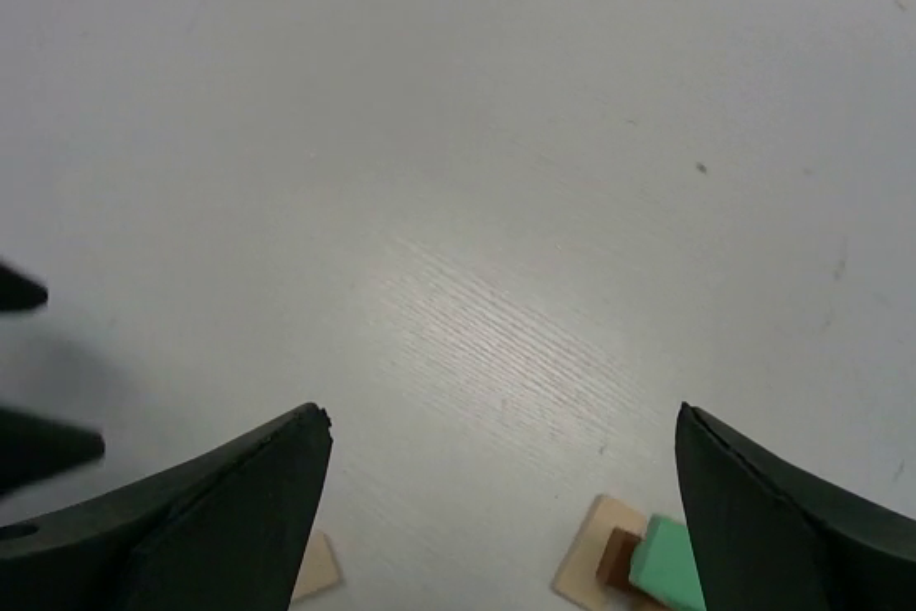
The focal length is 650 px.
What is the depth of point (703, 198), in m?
0.422
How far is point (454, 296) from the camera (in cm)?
39.7
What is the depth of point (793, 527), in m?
0.085
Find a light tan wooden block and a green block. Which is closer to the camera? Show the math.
Light tan wooden block: at (573, 583), depth ≈ 35.9 cm
Green block: at (662, 562), depth ≈ 26.1 cm
Depths: 26.1 < 35.9
Closer to the camera: green block
